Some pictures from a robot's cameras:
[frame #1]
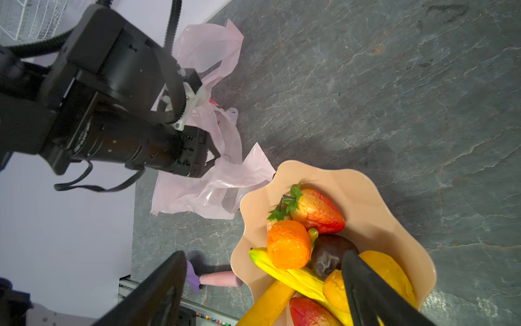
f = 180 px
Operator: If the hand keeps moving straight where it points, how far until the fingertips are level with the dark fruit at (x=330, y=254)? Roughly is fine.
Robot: 9cm.
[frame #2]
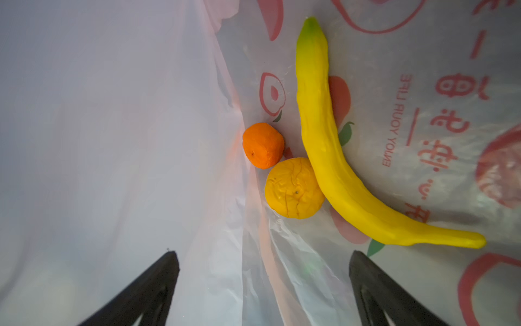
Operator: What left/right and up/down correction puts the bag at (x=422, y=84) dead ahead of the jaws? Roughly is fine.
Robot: That's 10cm to the right and 7cm up.
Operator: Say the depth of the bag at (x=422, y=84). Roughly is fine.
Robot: 11cm or so.
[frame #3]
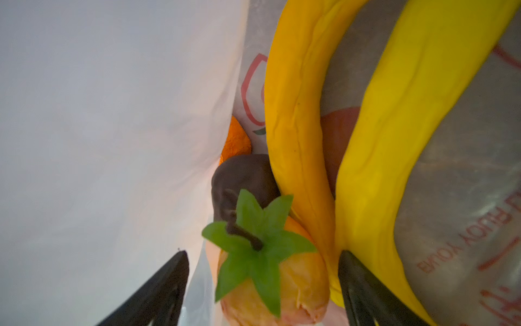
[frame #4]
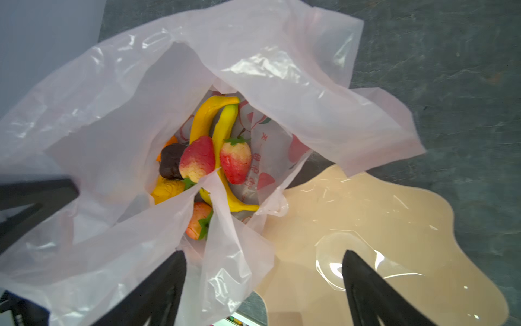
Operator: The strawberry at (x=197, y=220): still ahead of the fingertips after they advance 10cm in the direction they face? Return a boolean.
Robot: true
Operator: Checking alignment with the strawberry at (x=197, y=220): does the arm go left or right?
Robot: Left!
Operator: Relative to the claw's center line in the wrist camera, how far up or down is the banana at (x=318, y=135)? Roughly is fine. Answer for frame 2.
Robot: Go 3cm up.
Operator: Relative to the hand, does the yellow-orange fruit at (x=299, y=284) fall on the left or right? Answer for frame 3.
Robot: From what I can see, right.
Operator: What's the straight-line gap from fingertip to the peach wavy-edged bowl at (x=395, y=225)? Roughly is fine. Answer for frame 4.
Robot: 22cm away.
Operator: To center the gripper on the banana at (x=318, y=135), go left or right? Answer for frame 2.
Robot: Right, no doubt.
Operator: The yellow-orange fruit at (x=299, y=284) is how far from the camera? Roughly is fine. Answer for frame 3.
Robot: Close to 8cm.
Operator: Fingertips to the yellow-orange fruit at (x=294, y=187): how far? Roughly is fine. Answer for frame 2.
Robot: 10cm away.
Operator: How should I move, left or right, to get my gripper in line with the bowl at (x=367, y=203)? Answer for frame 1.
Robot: My answer: right.
